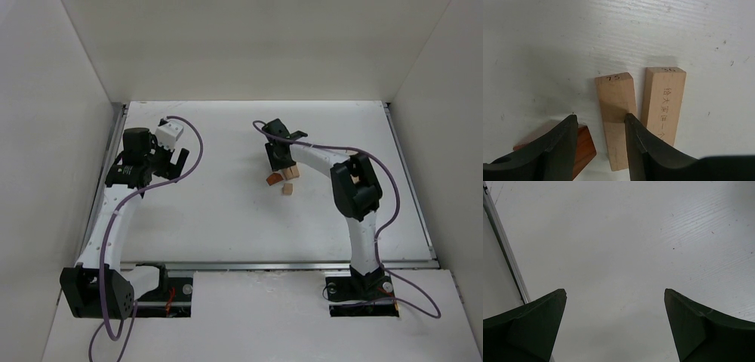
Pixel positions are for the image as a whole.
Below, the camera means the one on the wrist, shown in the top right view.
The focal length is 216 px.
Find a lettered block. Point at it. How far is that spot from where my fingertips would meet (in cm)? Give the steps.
Where the fingertips would meet: at (601, 118), depth ≈ 14.9 cm
Lettered block: at (664, 103), depth ≈ 15.2 cm
Forward = object depth − fingertip depth = 15.2 − 14.9 = 0.3 cm
Right of the fingertips ≈ 4.4 cm
Down from the fingertips ≈ -1.0 cm
Distance = √(forward² + right² + down²) = √(0.3² + 4.4² + (-1.0)²) = 4.5 cm
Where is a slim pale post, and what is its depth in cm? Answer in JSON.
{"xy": [613, 105], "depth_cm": 15.0}
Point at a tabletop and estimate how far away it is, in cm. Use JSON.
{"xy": [509, 40], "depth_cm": 13.3}
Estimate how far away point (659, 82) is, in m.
0.146
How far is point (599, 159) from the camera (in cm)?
18.0
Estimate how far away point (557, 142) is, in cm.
9.3
